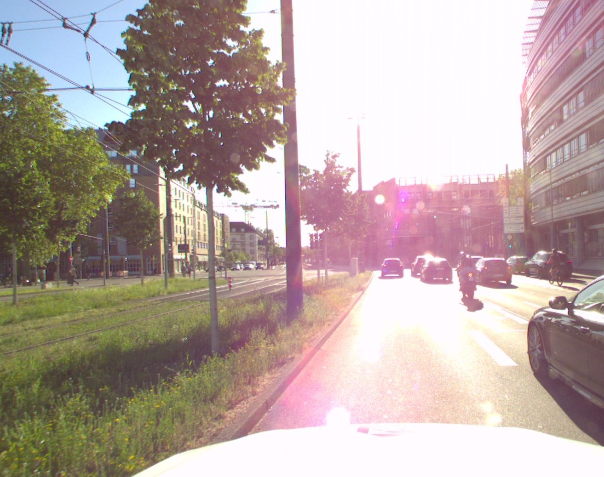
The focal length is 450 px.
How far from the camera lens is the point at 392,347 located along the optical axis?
730 centimetres

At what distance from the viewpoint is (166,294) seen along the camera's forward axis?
26288 millimetres

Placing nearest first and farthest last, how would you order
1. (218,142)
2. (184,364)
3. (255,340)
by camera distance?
1. (184,364)
2. (218,142)
3. (255,340)

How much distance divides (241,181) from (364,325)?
4531 mm

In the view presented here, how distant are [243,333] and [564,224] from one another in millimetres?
38221

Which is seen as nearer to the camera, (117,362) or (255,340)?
(117,362)

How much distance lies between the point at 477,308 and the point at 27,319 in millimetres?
14295

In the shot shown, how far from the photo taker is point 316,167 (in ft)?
59.0

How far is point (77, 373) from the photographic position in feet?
22.5

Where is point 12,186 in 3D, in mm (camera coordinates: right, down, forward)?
(-10722, -1914, 19633)

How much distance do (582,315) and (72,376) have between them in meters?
6.62

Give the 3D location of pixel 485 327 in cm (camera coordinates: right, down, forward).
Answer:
(388, 187, 879)

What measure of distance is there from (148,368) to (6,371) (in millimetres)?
3068

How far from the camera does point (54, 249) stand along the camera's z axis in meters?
50.9

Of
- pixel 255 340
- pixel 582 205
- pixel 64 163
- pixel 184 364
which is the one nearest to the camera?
pixel 184 364

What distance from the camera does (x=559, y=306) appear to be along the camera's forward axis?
13.5 ft

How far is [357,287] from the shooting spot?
19027mm

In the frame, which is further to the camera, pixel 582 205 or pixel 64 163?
pixel 64 163

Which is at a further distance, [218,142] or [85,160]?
[85,160]

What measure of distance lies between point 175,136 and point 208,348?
10.2ft

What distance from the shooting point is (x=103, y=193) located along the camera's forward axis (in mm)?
50733

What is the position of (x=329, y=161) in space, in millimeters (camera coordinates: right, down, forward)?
(1187, -2950, 17572)

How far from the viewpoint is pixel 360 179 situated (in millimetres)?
39529
